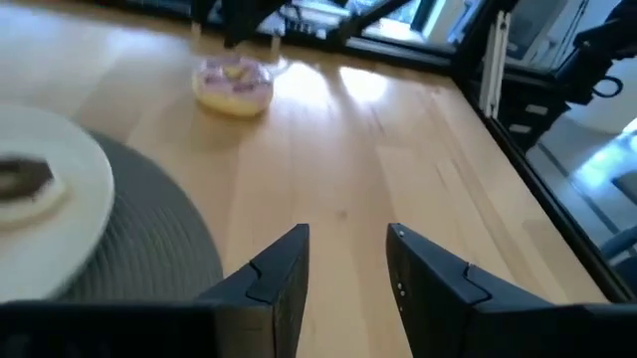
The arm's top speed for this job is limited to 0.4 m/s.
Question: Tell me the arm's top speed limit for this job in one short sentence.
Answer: The arm's top speed limit is 0.4 m/s.

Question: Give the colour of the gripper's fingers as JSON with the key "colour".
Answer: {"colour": "black"}

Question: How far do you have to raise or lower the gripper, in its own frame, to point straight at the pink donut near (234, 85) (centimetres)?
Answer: In end-effector coordinates, the vertical delta from the gripper's pointing axis to the pink donut near (234, 85) is 3.7 cm up.

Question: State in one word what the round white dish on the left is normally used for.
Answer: Serving

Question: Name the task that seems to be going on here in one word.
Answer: Plating

